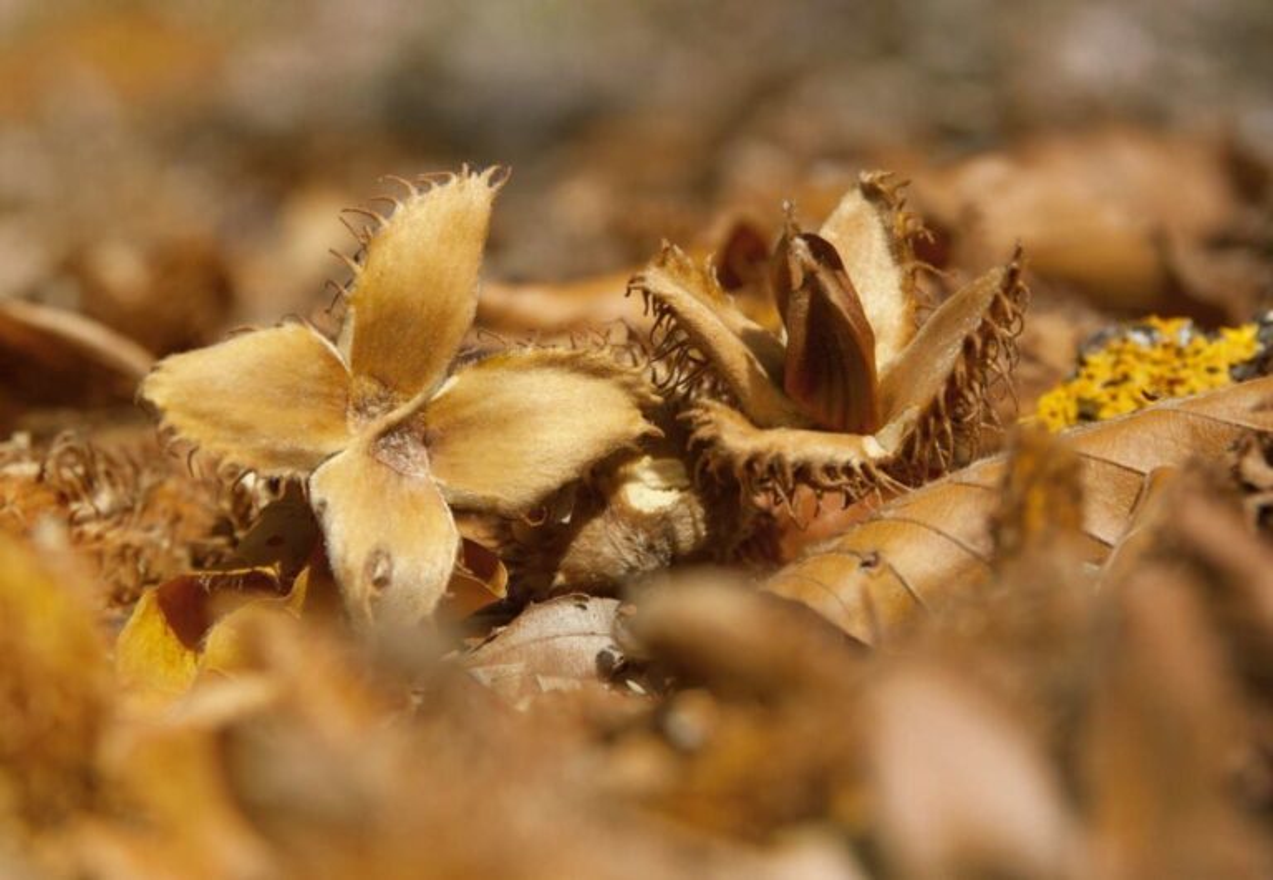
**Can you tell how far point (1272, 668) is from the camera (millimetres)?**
153 millimetres.

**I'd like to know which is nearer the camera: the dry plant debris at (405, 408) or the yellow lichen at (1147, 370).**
The dry plant debris.

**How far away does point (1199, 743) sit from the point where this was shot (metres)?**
0.145 metres.

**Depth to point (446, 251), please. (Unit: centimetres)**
21.3 centimetres.

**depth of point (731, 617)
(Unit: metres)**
0.153 metres.

